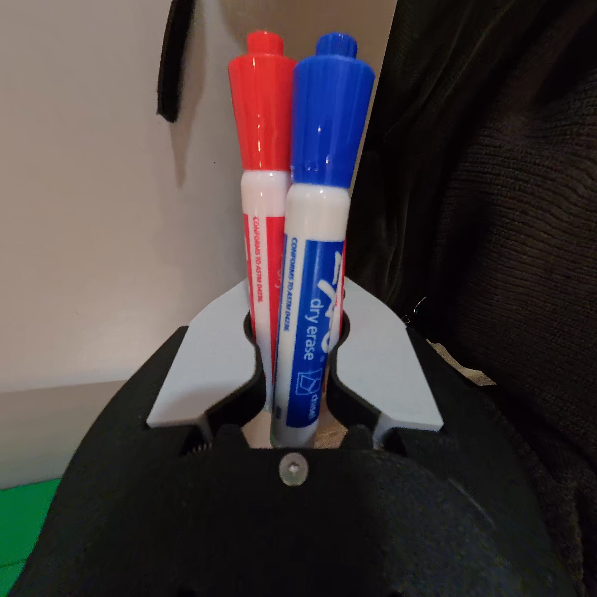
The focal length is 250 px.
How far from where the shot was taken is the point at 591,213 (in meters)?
0.173

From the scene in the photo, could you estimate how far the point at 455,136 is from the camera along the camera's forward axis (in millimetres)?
219

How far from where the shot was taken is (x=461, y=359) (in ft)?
0.936

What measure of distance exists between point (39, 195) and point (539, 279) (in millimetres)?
326

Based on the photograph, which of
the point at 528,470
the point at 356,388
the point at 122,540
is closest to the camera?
the point at 122,540

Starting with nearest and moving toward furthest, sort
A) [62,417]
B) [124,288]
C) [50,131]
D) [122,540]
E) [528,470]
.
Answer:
[122,540] < [50,131] < [124,288] < [62,417] < [528,470]

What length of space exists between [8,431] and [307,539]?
0.745ft

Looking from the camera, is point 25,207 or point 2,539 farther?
point 2,539

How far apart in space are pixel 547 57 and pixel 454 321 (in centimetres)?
21.4

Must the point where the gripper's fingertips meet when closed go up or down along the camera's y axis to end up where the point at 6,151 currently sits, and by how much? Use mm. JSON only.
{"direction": "up", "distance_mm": 54}

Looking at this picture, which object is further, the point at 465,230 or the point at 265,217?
the point at 465,230

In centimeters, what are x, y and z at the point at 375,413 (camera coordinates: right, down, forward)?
(2.0, 3.0, 6.5)

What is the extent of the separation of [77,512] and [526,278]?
284 millimetres

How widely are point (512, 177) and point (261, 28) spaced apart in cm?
20.0

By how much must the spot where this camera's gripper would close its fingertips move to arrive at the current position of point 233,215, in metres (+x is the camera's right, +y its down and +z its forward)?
(-0.037, -0.040, 0.004)

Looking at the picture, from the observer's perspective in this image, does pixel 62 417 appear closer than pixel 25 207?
No

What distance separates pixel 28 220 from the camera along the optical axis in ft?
0.391

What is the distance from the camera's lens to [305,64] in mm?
52

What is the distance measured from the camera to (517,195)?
0.633 ft

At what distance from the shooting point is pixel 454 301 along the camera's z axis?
0.258m

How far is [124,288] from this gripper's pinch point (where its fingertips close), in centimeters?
10.0

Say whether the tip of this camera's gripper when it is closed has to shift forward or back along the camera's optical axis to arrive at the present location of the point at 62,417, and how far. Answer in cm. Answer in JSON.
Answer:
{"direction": "forward", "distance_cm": 2.4}

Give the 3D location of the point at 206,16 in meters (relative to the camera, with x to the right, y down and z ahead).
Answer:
(-0.040, -0.123, 0.109)

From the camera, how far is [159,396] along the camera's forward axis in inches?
2.69

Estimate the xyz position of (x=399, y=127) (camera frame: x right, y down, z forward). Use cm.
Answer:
(9.3, -15.6, 22.9)

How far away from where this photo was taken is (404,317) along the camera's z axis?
33.9 centimetres

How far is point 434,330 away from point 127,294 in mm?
315
